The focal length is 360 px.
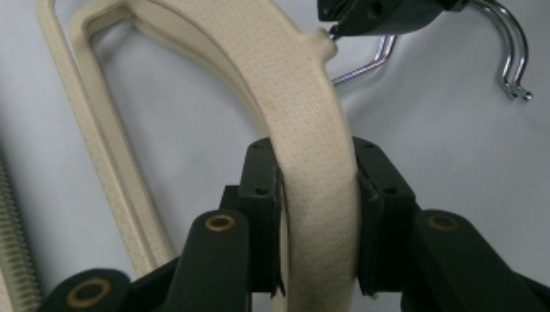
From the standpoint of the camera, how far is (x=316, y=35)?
77 millimetres

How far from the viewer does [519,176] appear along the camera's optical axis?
0.119m

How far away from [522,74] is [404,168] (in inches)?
2.18

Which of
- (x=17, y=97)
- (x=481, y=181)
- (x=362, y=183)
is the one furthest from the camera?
(x=17, y=97)

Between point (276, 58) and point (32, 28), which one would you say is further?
point (32, 28)

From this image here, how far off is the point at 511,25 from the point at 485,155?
5.2 centimetres

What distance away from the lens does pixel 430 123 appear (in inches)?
4.94

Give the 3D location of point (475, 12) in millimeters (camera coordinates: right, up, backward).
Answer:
(76, 55, -133)

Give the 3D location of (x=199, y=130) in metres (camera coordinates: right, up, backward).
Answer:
(-0.028, 0.010, -0.133)

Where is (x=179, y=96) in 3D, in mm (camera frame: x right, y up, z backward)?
(-37, 23, -137)

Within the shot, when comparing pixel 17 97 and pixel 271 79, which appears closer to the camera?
pixel 271 79

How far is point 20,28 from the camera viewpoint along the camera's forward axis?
0.495 ft

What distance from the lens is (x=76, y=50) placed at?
5.69 inches

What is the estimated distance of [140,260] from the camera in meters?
0.123

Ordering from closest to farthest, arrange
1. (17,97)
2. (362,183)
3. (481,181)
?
(362,183), (481,181), (17,97)

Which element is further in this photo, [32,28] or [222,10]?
[32,28]

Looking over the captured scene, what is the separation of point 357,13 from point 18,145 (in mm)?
137

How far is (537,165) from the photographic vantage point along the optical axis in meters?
0.119

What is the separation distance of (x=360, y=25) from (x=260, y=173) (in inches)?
1.47

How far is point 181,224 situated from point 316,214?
0.213 feet

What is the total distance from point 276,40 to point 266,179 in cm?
3.0

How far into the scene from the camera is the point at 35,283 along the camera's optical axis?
12.5 centimetres

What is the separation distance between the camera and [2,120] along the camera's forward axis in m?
0.142
